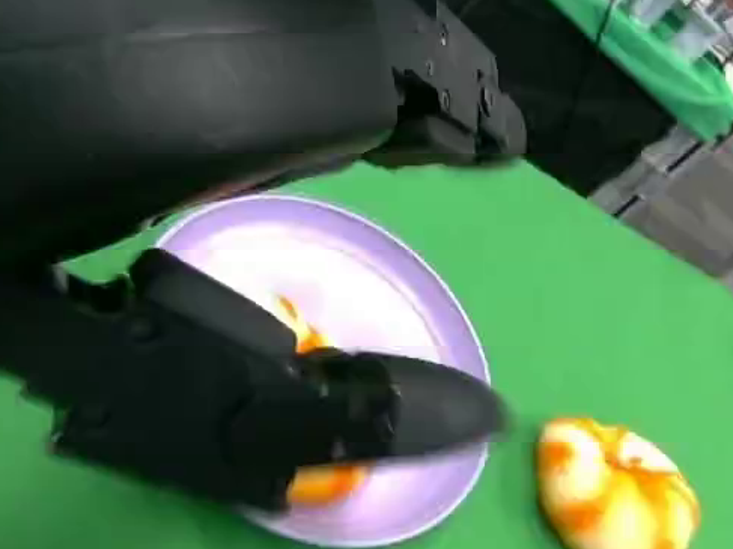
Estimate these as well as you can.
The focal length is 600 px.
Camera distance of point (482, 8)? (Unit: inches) approximately 32.8 inches
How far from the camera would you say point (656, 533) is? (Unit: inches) approximately 11.4 inches
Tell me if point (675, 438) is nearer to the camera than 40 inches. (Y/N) Y
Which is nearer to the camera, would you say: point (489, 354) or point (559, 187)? point (489, 354)
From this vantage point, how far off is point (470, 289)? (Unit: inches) approximately 16.5 inches
